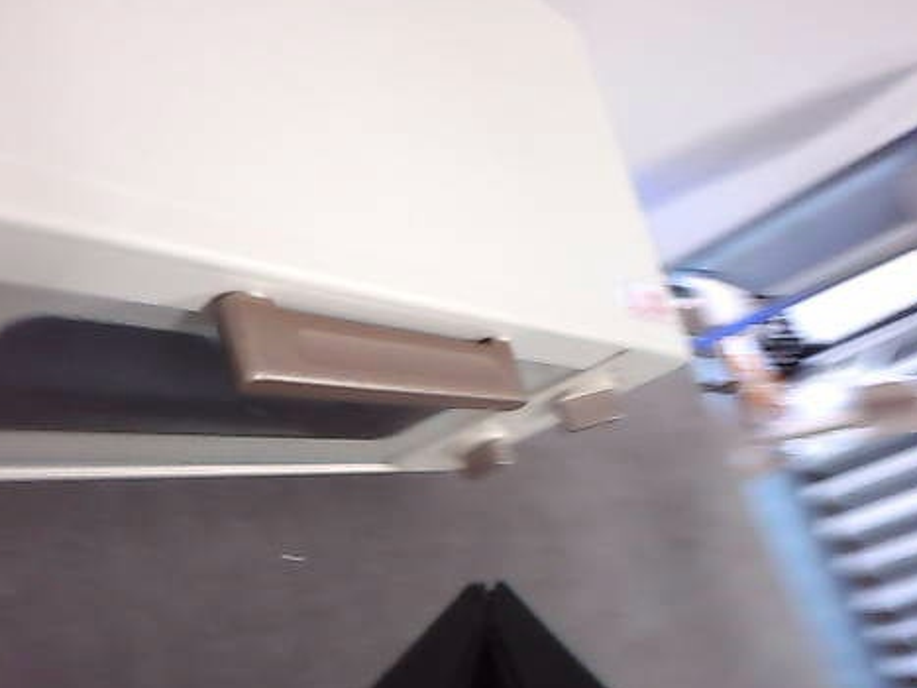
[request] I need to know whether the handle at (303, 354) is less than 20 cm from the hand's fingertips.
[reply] yes
